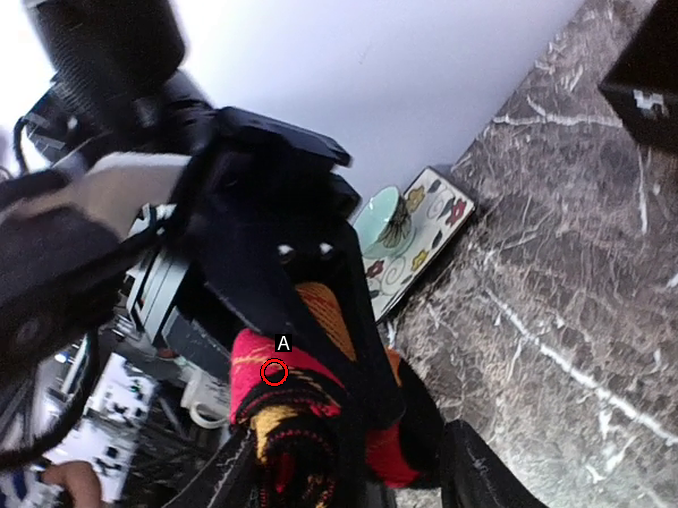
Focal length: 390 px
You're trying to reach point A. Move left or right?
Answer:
Easy: left.
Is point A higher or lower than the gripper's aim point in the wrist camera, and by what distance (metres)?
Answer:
That's 0.018 m up, gripper frame.
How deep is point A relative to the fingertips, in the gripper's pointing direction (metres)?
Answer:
Approx. 0.008 m.
